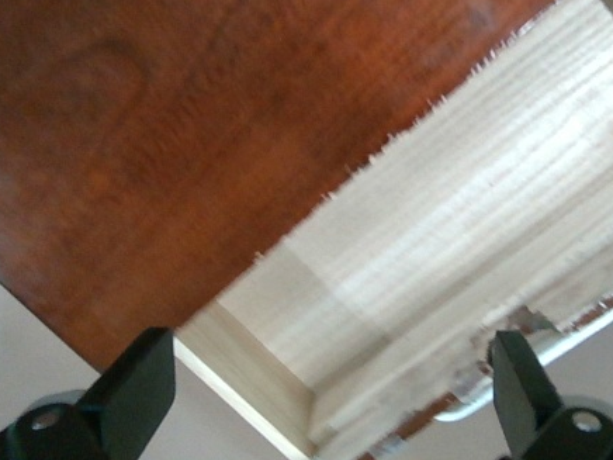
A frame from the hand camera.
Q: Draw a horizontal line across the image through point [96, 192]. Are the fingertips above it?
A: Nope.
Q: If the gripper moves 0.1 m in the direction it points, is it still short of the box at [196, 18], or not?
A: Nope.
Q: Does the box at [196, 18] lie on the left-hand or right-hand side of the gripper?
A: Left.
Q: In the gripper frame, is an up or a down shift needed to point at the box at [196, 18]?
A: Up.
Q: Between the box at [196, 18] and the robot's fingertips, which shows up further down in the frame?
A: The robot's fingertips.
